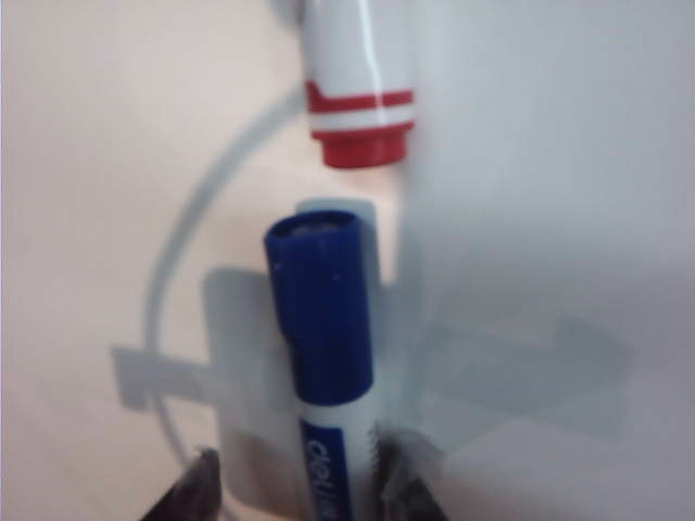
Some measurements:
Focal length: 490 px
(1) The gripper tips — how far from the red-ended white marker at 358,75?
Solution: 6.9 centimeters
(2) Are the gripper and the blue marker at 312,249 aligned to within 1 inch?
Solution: No
